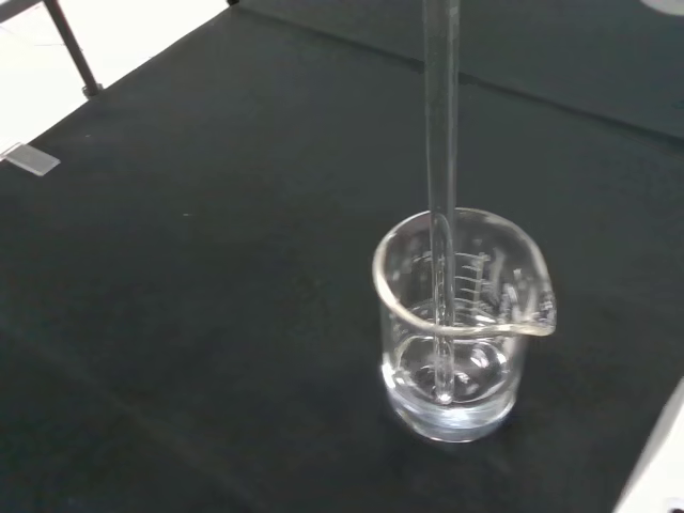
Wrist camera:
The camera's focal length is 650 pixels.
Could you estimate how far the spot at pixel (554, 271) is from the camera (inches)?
14.8
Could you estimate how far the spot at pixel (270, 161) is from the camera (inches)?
18.1
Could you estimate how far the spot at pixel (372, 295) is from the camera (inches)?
14.7
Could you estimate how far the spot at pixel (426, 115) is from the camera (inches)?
18.3
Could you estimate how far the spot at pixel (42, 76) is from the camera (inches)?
74.8
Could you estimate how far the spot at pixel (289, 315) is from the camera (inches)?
14.5
